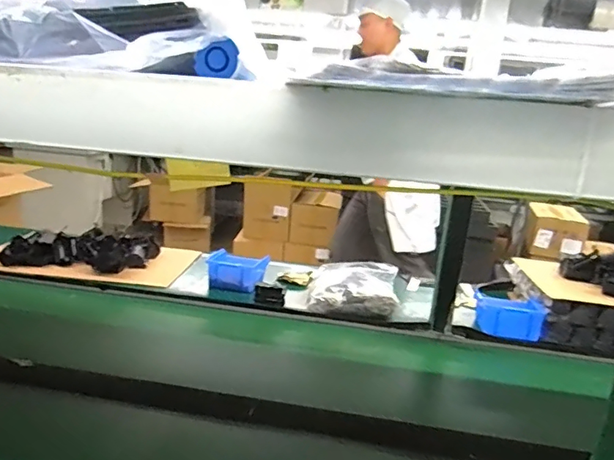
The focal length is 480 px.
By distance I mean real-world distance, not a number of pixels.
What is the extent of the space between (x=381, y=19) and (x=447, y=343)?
5.340 feet

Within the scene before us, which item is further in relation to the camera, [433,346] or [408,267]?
[408,267]

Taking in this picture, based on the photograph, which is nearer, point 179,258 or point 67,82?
point 67,82

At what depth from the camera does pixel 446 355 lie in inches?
39.47

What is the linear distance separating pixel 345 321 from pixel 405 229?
1.270 metres

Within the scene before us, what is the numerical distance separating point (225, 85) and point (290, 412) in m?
0.587

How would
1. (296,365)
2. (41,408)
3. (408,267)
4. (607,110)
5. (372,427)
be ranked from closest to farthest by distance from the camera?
(607,110), (372,427), (41,408), (296,365), (408,267)

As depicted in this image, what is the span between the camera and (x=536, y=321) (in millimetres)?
1017

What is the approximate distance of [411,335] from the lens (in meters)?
1.028

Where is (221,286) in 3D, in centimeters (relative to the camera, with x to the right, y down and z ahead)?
(-20.5, 13.7, 116.3)

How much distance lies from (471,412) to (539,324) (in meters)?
0.242

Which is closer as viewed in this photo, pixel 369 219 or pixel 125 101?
pixel 125 101

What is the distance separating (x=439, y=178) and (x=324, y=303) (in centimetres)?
79.5

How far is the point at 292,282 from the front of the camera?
123.7 cm

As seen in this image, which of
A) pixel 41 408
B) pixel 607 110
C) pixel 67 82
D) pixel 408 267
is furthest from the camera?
pixel 408 267

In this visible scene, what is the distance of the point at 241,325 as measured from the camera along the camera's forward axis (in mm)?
1050

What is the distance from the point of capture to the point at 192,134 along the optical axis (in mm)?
302

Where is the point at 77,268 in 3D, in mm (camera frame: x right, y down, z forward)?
(-573, 96, 1210)

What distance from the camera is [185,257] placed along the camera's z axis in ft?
4.492

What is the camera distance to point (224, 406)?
30.10 inches

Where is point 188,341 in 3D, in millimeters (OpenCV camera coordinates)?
(-249, 236, 1018)

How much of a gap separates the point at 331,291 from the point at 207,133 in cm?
80.8

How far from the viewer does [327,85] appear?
280 mm
